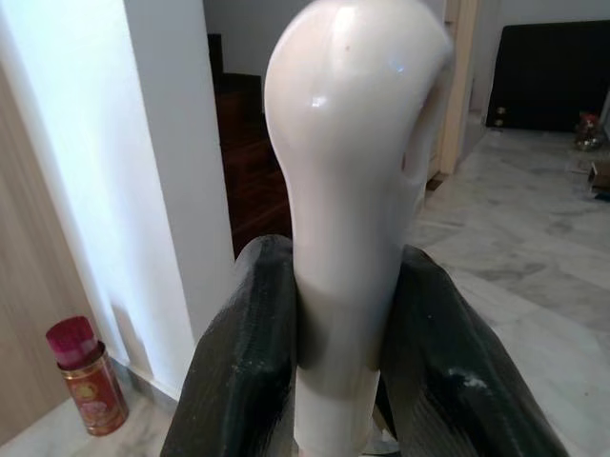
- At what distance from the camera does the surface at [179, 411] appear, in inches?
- approx. 2.4 in
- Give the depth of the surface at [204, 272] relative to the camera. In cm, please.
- approx. 79.9 cm
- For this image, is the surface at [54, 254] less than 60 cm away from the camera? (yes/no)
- no
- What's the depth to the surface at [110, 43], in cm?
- approx. 58.2 cm
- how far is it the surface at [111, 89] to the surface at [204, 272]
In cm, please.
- approx. 37.7 cm
